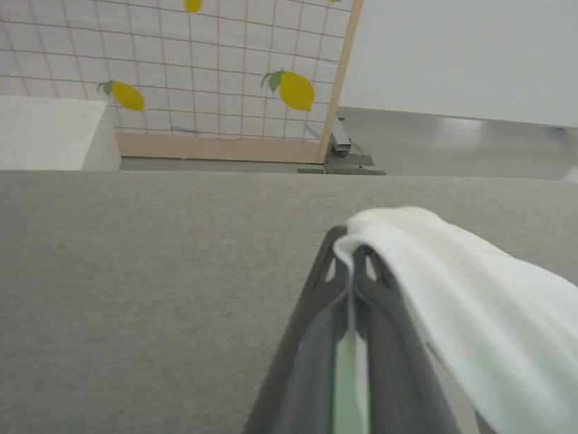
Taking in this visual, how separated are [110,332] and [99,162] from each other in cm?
58.4

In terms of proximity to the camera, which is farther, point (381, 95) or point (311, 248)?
point (381, 95)

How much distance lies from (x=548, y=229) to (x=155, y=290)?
1.155ft

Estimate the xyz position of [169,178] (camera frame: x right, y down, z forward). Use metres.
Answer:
(-0.095, -0.031, 0.295)

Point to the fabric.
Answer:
[525,339]

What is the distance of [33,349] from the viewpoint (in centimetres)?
18.4

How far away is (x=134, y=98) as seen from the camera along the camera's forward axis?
0.748m

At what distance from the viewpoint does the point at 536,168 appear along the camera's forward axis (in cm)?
110.5

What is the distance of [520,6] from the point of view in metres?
0.842

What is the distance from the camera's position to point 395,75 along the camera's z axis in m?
0.959

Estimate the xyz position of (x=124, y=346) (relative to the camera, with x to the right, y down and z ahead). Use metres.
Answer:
(-0.084, 0.066, 0.190)

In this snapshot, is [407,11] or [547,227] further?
[407,11]

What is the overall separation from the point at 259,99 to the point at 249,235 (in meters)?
0.587

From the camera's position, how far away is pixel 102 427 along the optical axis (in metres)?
0.163

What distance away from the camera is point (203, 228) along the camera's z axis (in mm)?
257

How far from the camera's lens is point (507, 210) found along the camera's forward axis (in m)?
0.333

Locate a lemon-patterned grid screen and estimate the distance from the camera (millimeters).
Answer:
(98, 48), 670 millimeters

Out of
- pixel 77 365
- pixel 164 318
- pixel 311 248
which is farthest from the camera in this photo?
pixel 311 248

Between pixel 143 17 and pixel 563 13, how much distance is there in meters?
1.068
